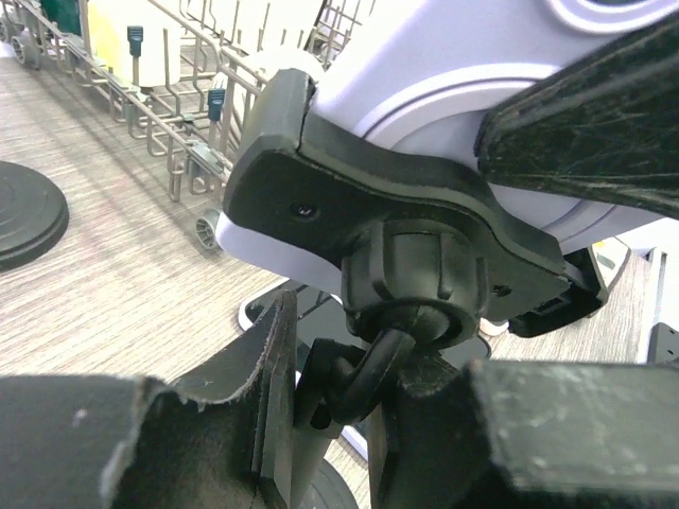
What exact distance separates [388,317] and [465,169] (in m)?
0.032

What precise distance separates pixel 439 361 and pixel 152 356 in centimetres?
23.0

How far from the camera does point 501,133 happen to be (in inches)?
2.49

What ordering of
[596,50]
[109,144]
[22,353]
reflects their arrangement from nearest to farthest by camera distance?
1. [596,50]
2. [22,353]
3. [109,144]

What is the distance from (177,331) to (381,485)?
230 millimetres

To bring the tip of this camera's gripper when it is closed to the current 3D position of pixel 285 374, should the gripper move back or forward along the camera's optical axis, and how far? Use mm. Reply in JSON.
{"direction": "back", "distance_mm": 58}

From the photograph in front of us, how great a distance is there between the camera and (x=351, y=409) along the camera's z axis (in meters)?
0.095

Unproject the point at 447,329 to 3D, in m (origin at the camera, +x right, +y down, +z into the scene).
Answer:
(0.022, 0.015, 0.085)

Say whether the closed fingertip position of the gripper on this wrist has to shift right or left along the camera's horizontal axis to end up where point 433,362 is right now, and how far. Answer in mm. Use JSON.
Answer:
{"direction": "right", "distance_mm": 23}

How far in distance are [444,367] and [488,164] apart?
0.041 metres

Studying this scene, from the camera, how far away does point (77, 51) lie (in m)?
0.347

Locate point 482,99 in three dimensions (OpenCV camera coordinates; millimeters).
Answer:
(22, -24, 64)

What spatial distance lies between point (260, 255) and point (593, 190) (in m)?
0.067

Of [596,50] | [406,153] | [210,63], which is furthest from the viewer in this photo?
[210,63]

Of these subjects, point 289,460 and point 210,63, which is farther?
point 210,63

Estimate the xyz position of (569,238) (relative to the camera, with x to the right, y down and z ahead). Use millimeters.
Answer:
(52, -4, 93)

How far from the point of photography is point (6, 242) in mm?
271

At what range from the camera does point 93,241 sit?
313mm

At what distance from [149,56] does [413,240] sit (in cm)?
40.7

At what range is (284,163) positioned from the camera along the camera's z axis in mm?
67

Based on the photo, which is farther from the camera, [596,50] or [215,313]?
[215,313]

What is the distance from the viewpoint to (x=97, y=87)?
39.1 centimetres

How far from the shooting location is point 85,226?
320mm

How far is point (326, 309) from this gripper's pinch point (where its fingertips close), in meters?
0.176

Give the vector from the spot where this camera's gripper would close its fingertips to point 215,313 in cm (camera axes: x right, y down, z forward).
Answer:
(-8.7, 2.3, 15.2)

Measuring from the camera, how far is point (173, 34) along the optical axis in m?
0.393
